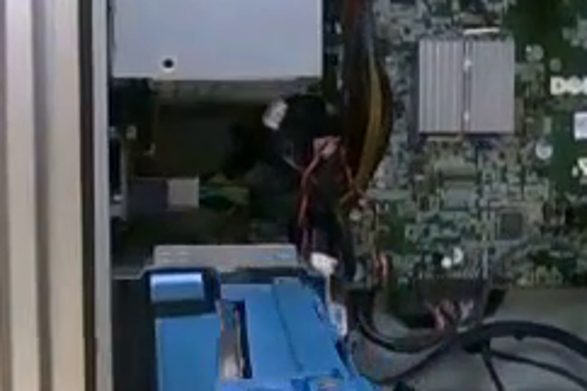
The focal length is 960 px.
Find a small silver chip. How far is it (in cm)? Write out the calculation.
Pixel: (466, 93)
Endpoints: (466, 37), (466, 134)
Size in pixels = 134 - 37 = 97 px
Actual size ≈ 4.3 cm
Depth = focal length · actual size / size in pixels = 960 · 4.3 / 97 = 42.6 cm
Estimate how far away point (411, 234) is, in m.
0.434
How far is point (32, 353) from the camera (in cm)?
44.9
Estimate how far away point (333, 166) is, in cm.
37.8
